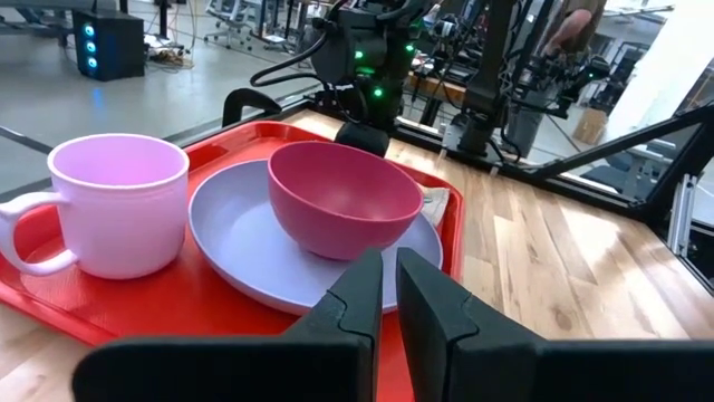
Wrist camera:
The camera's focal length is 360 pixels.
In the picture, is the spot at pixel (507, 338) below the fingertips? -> Yes.
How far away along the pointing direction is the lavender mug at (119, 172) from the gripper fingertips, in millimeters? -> Close to 193 mm.
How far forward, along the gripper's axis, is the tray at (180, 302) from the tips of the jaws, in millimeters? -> 141 mm ahead.
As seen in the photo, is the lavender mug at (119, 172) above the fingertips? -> Yes.
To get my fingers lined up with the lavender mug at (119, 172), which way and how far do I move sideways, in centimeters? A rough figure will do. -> Looks like 21 cm left.
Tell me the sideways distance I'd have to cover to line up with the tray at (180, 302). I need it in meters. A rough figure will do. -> Best guess: 0.15 m left.
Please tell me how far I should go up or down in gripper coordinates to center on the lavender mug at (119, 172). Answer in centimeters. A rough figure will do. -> It's 2 cm down.
